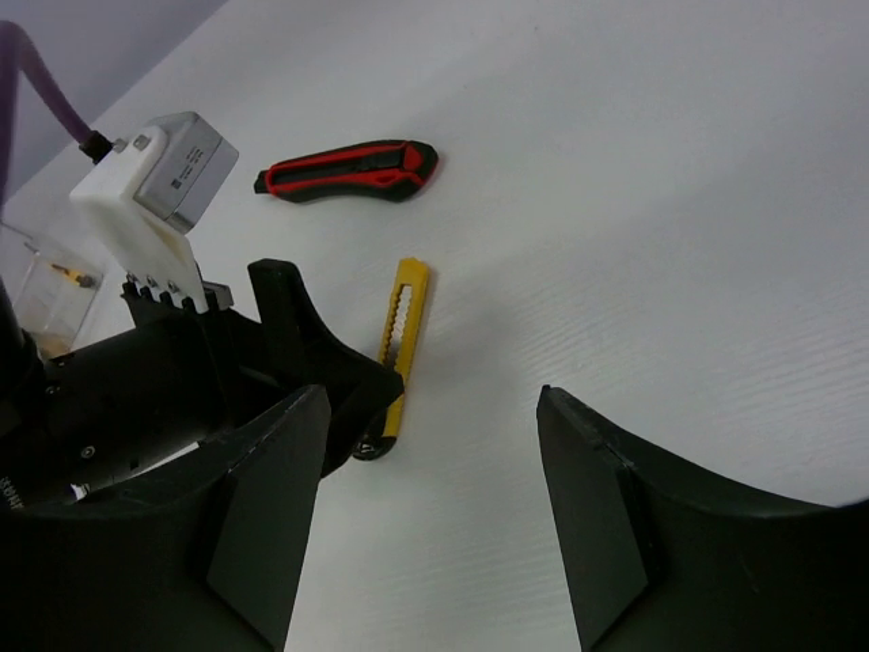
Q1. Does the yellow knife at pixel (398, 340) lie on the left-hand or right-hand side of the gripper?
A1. Hmm, left.

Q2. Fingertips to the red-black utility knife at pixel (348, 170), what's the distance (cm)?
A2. Looks like 25.7 centimeters.

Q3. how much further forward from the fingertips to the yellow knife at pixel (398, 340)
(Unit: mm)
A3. I'd say 125 millimeters.

